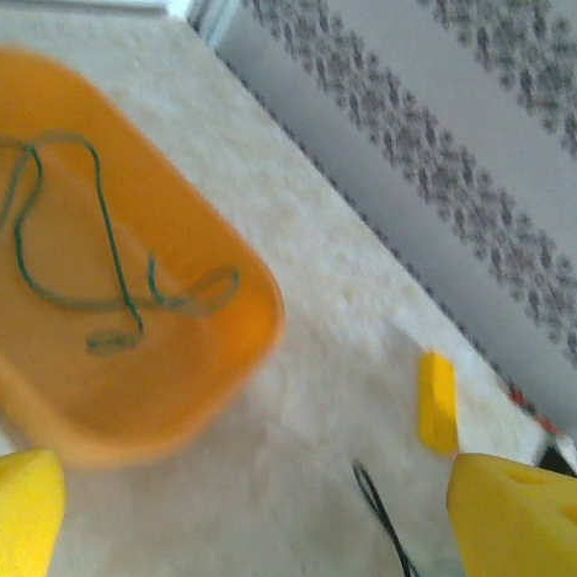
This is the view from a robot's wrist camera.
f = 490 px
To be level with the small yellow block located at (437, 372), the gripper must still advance 28.3 cm.
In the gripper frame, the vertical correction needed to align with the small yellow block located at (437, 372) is 17.0 cm down.
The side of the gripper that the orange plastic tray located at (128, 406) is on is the left.
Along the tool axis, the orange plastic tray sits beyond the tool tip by 14.9 cm.
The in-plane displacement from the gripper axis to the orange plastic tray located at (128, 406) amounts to 7.2 cm to the left and 10.2 cm down.
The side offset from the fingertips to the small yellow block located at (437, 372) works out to 15.8 cm to the right.
